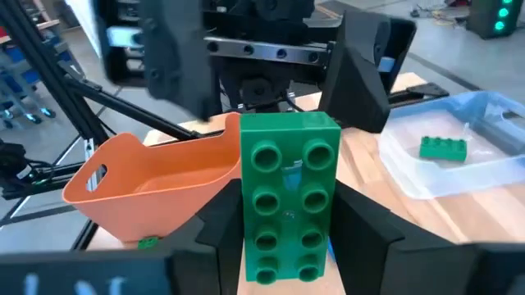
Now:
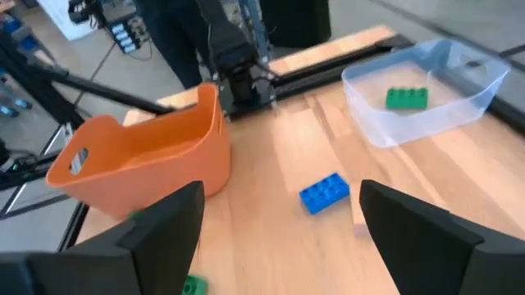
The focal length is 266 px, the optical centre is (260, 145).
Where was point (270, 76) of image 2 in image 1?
[296, 111]
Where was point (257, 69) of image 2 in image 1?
[286, 104]
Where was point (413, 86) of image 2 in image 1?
[449, 137]
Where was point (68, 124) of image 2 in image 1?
[91, 139]
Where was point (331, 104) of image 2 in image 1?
[360, 147]
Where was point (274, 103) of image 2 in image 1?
hidden
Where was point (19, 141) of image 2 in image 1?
[36, 149]
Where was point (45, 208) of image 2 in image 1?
[48, 218]
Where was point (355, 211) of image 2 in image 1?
hidden
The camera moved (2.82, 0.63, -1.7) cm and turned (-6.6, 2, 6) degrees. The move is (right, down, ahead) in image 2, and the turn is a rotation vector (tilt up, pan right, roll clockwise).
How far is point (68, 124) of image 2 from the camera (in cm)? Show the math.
Same point in image 1: (91, 139)
Lens distortion: small
Corrected for the turn = (91, 139) rotated by (6.6, -2, -6) degrees = (75, 126)
Shift in x = 75 - 68 = 7 px, too small to triangulate
Depth by eye ~ 53.5 cm
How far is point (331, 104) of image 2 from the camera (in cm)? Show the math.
Same point in image 1: (360, 147)
Lens distortion: small
Corrected for the turn = (360, 147) rotated by (6.6, -2, -6) degrees = (348, 106)
Shift in x = 348 - 331 = 17 px
Pixels from centre = 348 - 260 = 88 px
Depth = (focal length * move right - pixels from centre * move ahead) / shift = (266 * 2.82 - 88 * (-1.7)) / 17 = (750.12 - (-149.6)) / 17 = 899.72 / 17 = 52.9 cm
